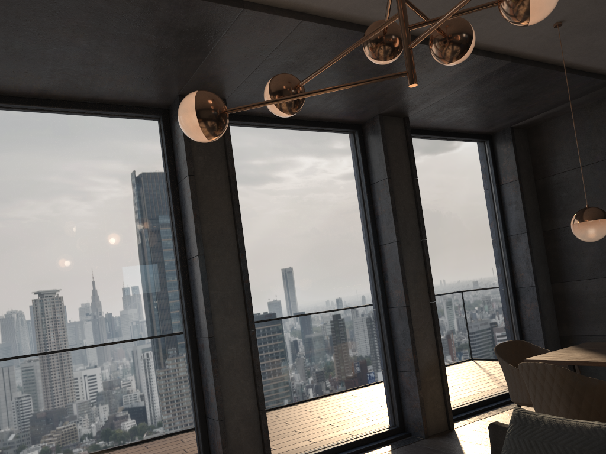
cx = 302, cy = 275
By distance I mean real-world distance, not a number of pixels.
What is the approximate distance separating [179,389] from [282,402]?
89cm

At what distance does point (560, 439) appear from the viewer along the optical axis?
2.00 m

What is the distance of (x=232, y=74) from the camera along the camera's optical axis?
366 cm

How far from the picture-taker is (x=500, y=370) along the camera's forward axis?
576 cm

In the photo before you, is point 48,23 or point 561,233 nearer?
point 48,23

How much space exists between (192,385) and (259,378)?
0.52 m

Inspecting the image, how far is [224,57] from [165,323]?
1.93 meters

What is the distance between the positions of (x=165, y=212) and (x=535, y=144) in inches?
170

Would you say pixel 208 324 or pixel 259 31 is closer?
pixel 259 31

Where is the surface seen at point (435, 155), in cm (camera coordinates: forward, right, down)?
(562, 143, -128)

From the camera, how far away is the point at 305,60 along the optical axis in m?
3.58

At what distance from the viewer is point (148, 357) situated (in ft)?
12.6

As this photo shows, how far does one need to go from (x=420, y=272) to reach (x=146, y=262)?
2.51m

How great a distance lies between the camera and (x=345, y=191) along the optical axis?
16.2 feet

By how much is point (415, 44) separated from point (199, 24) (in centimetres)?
167

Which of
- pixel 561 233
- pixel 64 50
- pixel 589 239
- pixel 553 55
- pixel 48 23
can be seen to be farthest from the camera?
pixel 561 233

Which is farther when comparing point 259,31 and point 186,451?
point 186,451

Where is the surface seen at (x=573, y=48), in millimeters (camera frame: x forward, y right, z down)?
(4102, 2125, -1776)

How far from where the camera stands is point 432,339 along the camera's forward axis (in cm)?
493

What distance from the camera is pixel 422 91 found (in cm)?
445

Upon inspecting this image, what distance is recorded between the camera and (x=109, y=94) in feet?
12.2

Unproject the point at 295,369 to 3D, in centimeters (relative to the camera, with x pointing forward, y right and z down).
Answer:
(444, -7, 80)

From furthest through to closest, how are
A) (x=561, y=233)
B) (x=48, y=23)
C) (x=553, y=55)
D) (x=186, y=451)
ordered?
(x=561, y=233) > (x=553, y=55) > (x=186, y=451) > (x=48, y=23)
